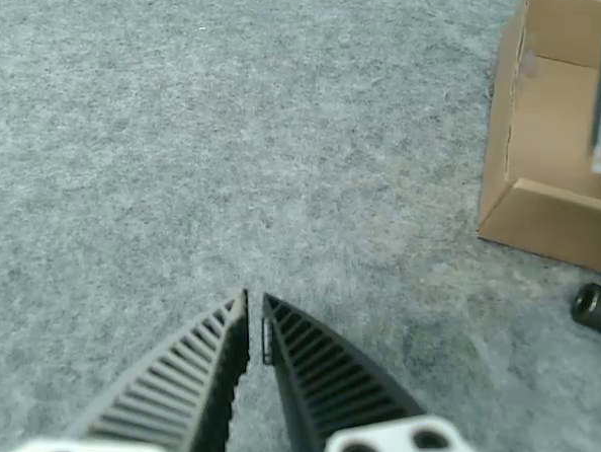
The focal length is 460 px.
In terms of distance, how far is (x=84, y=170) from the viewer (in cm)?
24.4

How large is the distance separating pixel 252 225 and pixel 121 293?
0.069 metres

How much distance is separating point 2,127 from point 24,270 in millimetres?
94

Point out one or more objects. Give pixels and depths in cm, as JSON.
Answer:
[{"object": "box", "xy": [551, 117], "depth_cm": 27.7}]

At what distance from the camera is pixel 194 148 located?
0.827ft

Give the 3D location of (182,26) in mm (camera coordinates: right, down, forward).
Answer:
(-77, -130, 301)

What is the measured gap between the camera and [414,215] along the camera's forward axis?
9.29 inches

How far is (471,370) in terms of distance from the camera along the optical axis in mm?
198

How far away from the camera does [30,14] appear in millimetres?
300

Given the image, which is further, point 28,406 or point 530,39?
point 530,39

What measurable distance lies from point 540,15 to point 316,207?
187 millimetres

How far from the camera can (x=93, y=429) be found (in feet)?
0.263

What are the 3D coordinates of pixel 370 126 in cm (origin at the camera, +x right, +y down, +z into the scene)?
(4.0, -5.7, 26.4)

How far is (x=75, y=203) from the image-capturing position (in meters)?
0.234

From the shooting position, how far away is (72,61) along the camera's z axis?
28.3cm

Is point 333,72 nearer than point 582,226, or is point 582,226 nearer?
point 582,226

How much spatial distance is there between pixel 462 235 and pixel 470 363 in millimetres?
64
